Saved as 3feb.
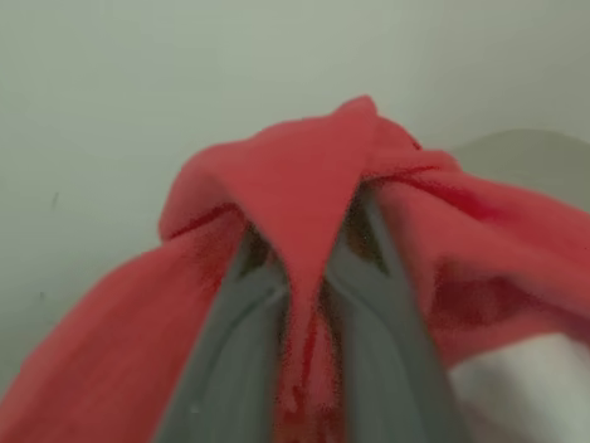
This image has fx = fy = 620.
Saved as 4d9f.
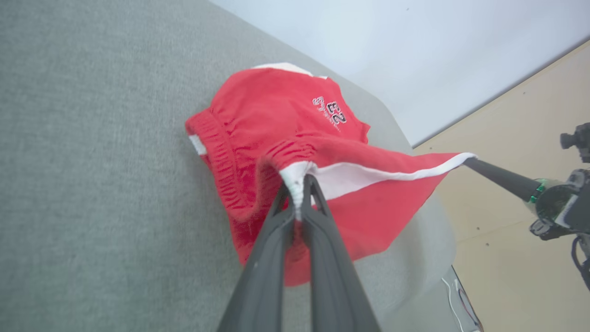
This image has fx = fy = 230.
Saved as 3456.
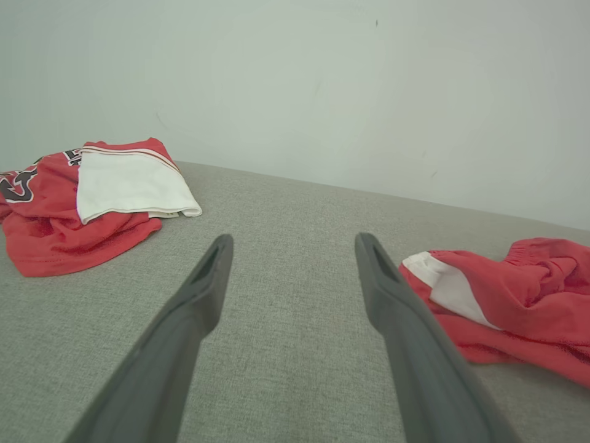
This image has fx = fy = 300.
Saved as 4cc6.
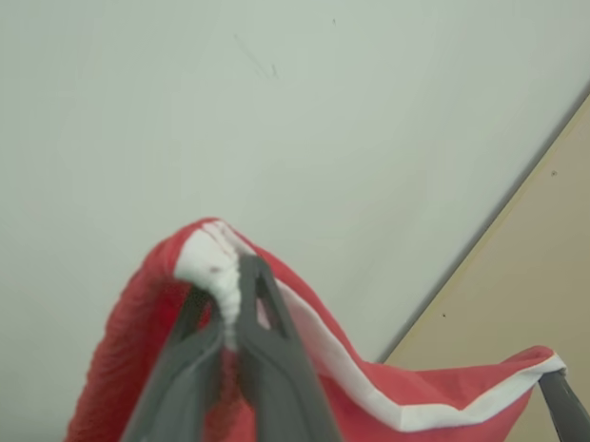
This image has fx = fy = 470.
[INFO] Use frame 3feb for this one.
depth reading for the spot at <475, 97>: 781 mm.
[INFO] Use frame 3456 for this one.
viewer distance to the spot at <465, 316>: 228 mm.
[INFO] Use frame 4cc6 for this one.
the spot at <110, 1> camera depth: 447 mm.
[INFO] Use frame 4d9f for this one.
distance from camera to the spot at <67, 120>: 135 mm.
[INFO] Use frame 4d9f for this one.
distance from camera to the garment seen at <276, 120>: 234 mm.
